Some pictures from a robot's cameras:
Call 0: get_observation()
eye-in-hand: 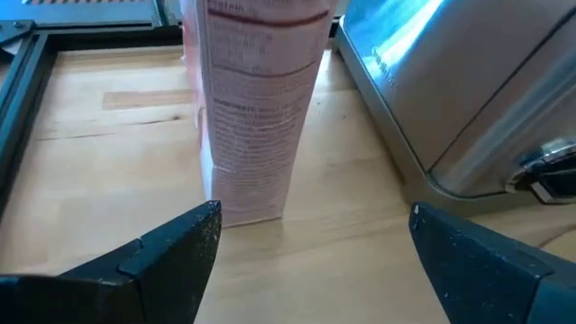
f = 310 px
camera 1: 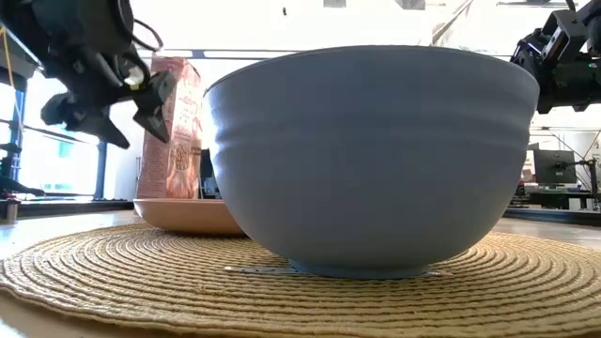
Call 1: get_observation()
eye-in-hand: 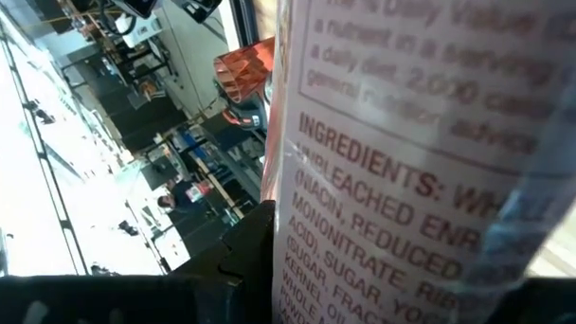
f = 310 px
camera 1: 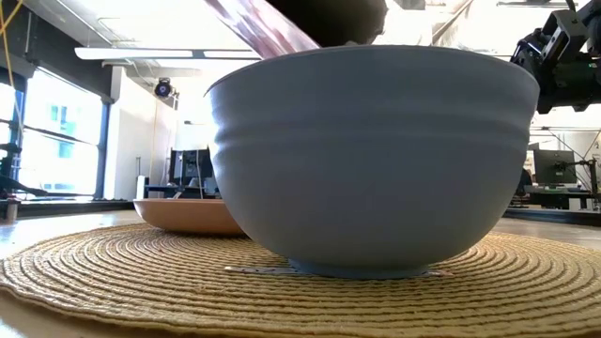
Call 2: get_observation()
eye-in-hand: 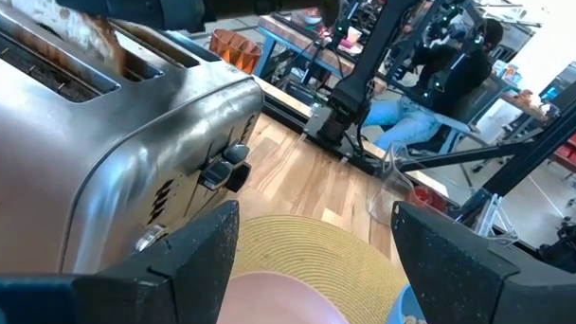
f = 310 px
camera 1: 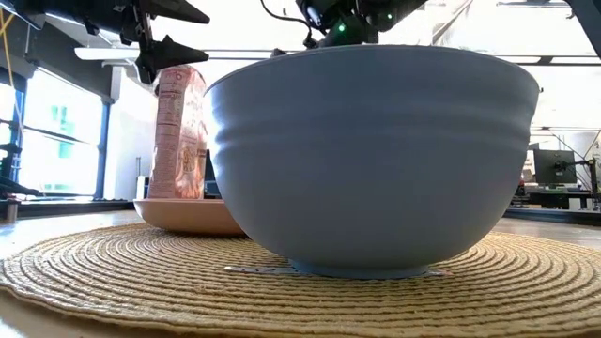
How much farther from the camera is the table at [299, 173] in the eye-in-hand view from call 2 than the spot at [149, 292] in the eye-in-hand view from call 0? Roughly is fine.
0.53 meters
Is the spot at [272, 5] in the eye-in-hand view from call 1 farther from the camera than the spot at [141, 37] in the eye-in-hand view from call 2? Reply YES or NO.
YES
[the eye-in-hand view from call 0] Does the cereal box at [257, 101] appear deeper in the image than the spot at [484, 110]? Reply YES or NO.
NO
